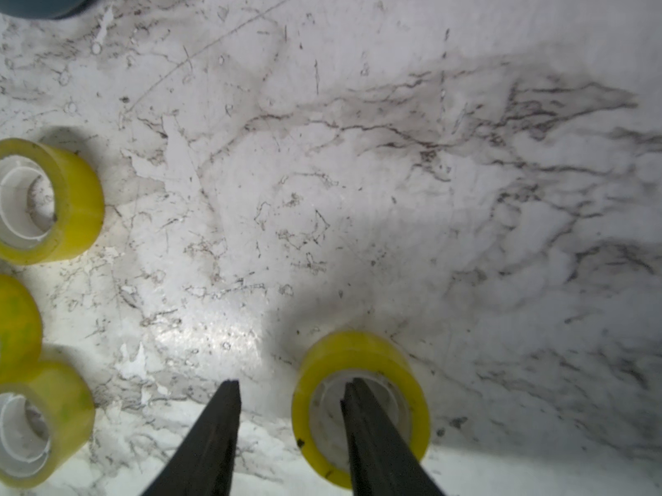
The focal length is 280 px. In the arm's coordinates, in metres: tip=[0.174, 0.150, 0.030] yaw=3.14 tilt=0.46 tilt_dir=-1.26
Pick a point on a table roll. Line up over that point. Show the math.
Table roll: pixel (360, 348)
Spot straight below the gripper: (294, 401)
Error right in the picture ≈ 0.022 m
Error up in the picture ≈ 0.017 m
Picture right, in the arm's axes = (cos(yaw), sin(yaw)) = (cos(3.14), sin(3.14)) = (-1.000, 0.002)
Picture up, in the arm's axes = (-sin(yaw), cos(yaw)) = (-0.002, -1.000)
Move = error right · picture right + error up · picture up = 0.022 · (-1.000, 0.002) + 0.017 · (-0.002, -1.000) = (-0.022, -0.017) m
Goal = tip + move = (0.174, 0.150) + (-0.022, -0.017) = (0.152, 0.133) m
Length of the move = √((-0.022)² + (-0.017)²) = 0.028 m
Already lined up (within 0.02 m)? 0.028 ≥ 0.02, so no
